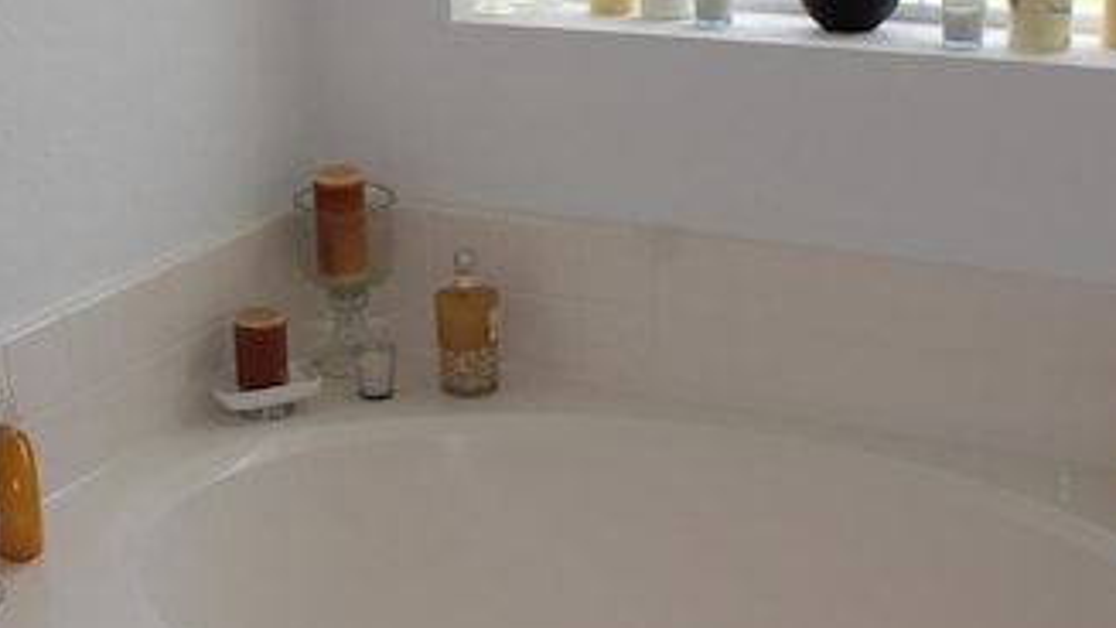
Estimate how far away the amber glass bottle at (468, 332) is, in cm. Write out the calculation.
Opposite edges: (465, 250), (469, 397)
Physical span ≈ 19.9 cm
Apparent span = √((469 - 465)² + (397 - 250)²) = 147 px
Focal length ≈ 2070 px
Distance = focal length × physical span / apparent span = 2070 × 19.9 / 147 = 280.2 cm
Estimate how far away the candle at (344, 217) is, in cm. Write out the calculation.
Opposite edges: (338, 165), (341, 281)
Physical span ≈ 15.9 cm
Apparent span = √((341 - 338)² + (281 - 165)²) = 116 px
Distance = focal length × physical span / apparent span = 2070 × 15.9 / 116 = 283.7 cm
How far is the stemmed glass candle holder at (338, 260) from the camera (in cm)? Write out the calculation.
Opposite edges: (346, 165), (340, 378)
Physical span ≈ 29.4 cm
Apparent span = √((346 - 340)² + (378 - 165)²) = 213 px
Distance = focal length × physical span / apparent span = 2070 × 29.4 / 213 = 285.7 cm
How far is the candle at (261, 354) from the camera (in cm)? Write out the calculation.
Opposite edges: (260, 306), (260, 391)
Physical span ≈ 11.4 cm
Apparent span = 391 - 306 = 85 px
Distance = focal length × physical span / apparent span = 2070 × 11.4 / 85 = 277.6 cm
